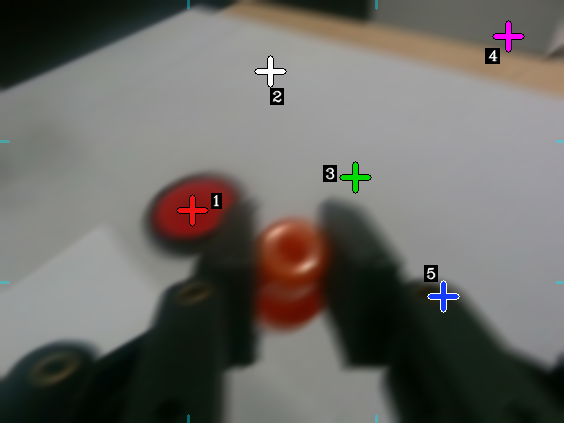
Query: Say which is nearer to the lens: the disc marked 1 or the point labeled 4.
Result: The disc marked 1.
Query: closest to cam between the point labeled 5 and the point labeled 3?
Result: The point labeled 5.
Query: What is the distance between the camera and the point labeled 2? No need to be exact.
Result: 41 centimeters.
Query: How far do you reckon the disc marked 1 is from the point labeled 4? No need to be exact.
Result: 163 centimeters.
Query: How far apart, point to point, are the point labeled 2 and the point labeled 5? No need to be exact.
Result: 38 centimeters.
